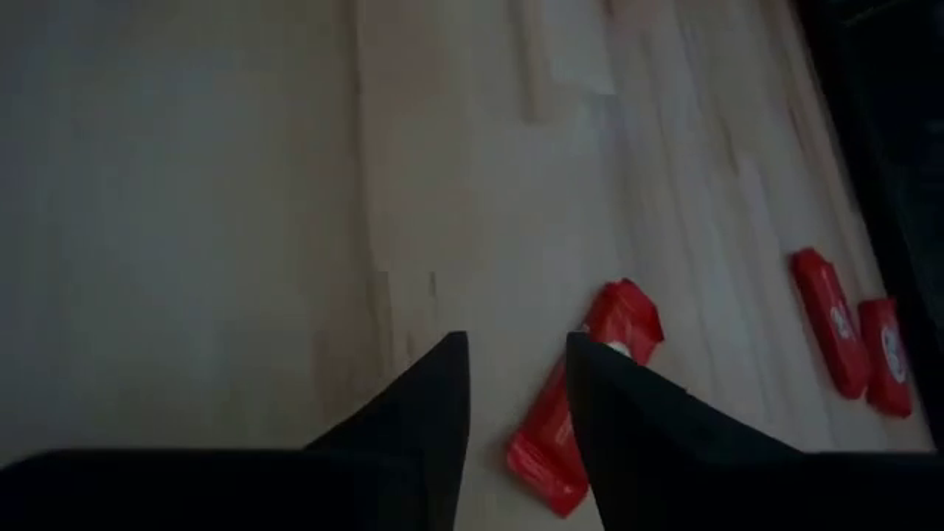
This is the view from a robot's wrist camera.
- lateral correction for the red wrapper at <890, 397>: right
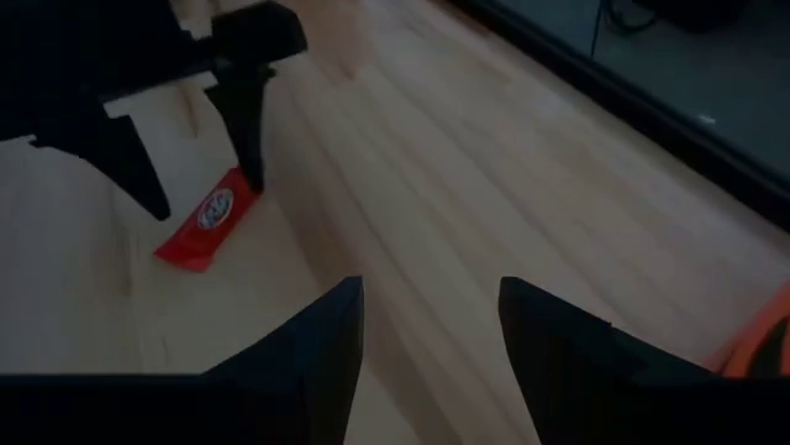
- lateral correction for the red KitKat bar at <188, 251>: left
